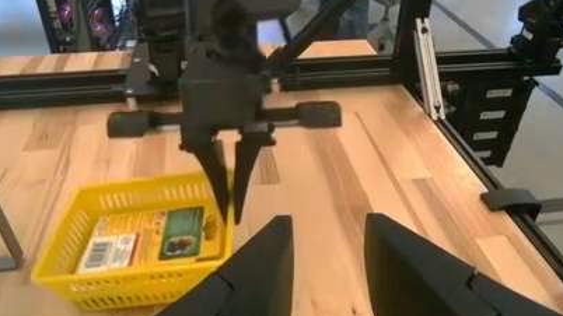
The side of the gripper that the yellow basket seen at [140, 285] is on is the left.
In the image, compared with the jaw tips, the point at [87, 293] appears lower.
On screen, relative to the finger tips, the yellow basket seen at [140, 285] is lower.
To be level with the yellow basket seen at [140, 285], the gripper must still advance 20.3 cm.
